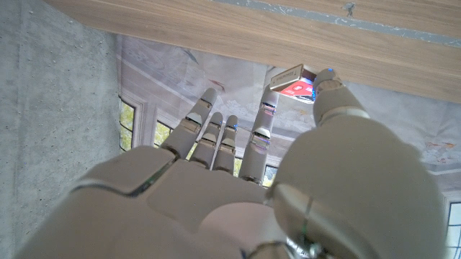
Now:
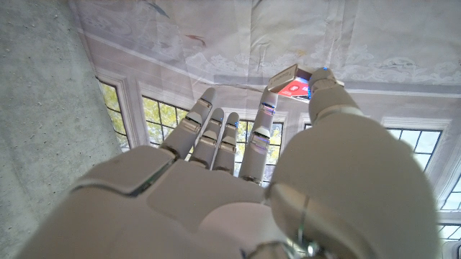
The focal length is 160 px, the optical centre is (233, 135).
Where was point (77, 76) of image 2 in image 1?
[100, 92]
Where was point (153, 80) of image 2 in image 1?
[172, 109]
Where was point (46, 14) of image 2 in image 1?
[94, 39]
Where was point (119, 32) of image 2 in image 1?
[153, 66]
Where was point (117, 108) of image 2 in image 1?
[130, 127]
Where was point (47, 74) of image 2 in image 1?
[77, 86]
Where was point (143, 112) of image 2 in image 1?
[154, 135]
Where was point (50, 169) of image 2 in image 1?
[46, 174]
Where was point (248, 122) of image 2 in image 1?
hidden
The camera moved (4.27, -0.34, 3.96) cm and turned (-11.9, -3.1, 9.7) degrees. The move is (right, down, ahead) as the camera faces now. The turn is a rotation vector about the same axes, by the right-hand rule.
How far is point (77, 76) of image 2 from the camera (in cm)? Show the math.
Same point in image 1: (100, 92)
Lens distortion: small, but non-square pixels can throw off triangulation
Depth ≈ 54.4 cm
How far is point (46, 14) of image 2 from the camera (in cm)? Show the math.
Same point in image 1: (94, 39)
Lens distortion: small, but non-square pixels can throw off triangulation
Depth ≈ 45.4 cm
